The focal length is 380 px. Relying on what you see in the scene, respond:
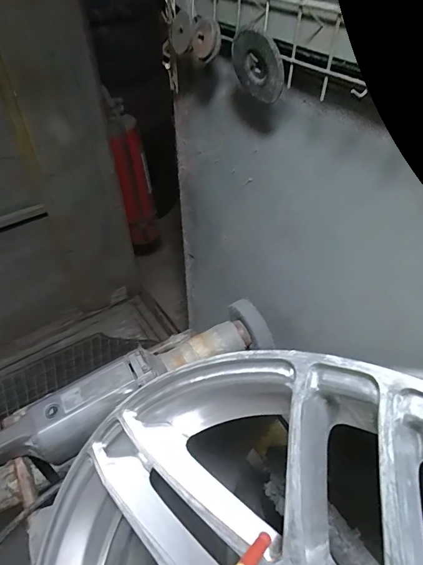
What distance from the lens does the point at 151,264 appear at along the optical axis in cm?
194.1

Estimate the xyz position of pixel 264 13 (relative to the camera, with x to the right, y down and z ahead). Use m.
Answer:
(0.066, -0.336, 0.472)

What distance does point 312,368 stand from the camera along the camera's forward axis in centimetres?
23.0

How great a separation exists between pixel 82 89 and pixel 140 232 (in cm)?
53.1

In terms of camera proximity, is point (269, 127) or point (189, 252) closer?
point (269, 127)

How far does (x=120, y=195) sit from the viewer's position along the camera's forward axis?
1445mm

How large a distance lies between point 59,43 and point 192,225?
63.4cm

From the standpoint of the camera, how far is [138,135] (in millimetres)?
1352

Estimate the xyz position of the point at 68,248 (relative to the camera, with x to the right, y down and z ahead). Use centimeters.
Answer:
(-53.8, -12.8, 141.7)

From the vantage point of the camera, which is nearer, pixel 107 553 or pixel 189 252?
pixel 107 553

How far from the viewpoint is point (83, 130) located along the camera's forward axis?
4.076ft

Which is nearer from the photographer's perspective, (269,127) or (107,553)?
(107,553)

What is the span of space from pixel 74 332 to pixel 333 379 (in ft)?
4.79

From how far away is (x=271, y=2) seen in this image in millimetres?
451

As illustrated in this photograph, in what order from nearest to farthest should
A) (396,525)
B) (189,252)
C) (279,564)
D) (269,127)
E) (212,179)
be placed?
(396,525) < (279,564) < (269,127) < (212,179) < (189,252)

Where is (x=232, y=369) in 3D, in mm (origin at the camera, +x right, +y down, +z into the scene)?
(15, 62, 269)

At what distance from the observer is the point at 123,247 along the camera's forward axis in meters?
1.57

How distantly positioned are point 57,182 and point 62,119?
23.3 centimetres

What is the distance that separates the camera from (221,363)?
0.27m

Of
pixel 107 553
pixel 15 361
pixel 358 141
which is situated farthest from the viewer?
pixel 15 361

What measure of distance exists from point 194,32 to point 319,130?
242 mm

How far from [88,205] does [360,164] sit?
114.2cm

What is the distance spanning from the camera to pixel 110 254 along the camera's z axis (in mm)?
1553
